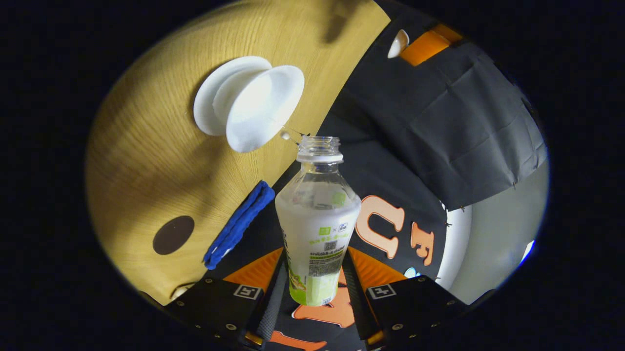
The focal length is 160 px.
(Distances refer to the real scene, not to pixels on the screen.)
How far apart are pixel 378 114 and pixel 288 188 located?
840mm

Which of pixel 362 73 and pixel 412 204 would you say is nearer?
pixel 362 73

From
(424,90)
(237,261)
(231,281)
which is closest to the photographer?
(231,281)

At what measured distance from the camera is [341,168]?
790 millimetres

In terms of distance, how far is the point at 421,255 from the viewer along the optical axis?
729 millimetres

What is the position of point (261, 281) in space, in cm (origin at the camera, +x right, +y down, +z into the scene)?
(-3.2, 7.2, 7.4)

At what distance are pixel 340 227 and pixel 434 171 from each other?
1.17 meters

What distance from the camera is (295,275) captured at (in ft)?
0.36

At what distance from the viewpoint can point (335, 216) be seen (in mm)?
79

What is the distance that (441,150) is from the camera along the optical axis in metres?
0.74

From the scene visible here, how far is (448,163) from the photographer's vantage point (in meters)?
0.78

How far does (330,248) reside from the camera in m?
0.09

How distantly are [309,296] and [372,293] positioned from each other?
3.61 inches

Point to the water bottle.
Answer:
(317, 219)

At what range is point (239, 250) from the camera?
475 millimetres

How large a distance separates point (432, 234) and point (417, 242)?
0.25 m

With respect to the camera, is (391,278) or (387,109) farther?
(387,109)

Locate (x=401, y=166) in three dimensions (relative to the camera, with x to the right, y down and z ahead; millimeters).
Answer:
(643, -104, 1029)
